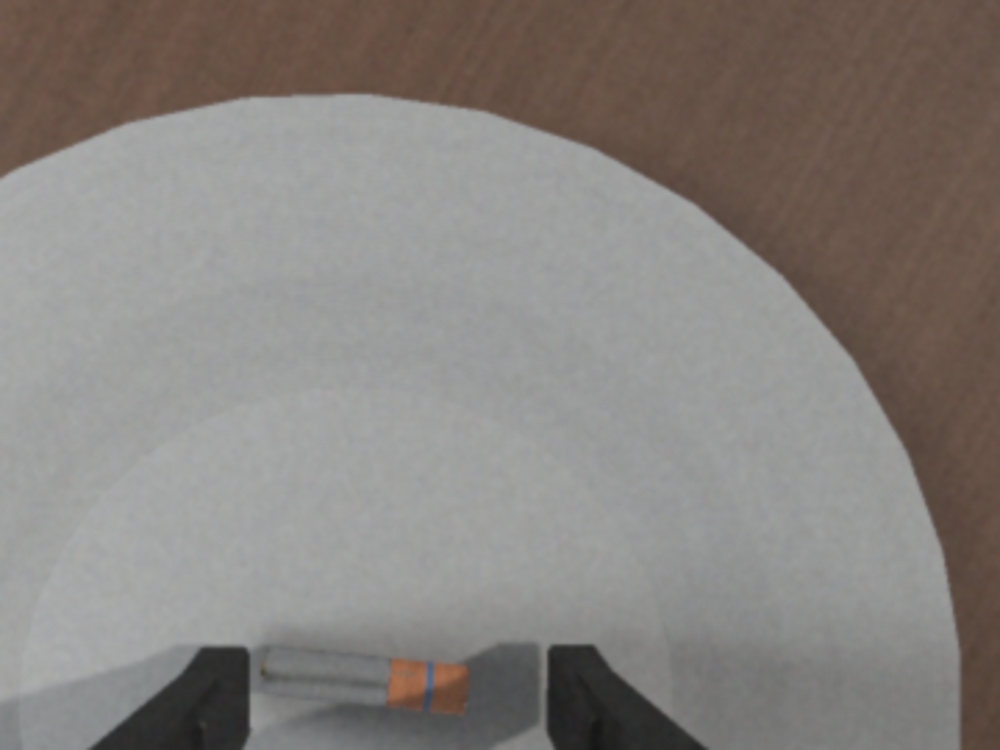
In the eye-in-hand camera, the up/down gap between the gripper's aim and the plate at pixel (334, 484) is 42 millimeters up.
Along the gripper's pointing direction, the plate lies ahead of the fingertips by 12 millimeters.
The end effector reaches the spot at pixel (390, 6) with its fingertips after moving 2 millimeters left, 148 millimeters up and 19 millimeters forward.
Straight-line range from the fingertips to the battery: 8 millimeters.
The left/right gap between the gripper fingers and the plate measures 14 millimeters left.
